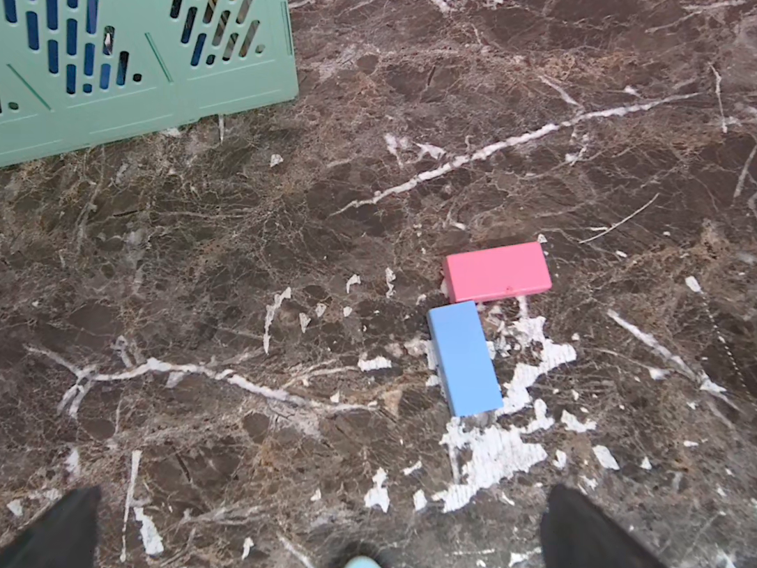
**Question:** Does the blue block at column 467, row 373 measure wider than 7 centimeters across? True or false?
**Answer:** False

**Question:** How long is the pink block at column 504, row 271 from one end to the other?
**Answer:** 6.4 centimeters

**Question:** How far off is the pink block at column 504, row 271 from whoever took this picture?
**Answer:** 29.1 centimeters

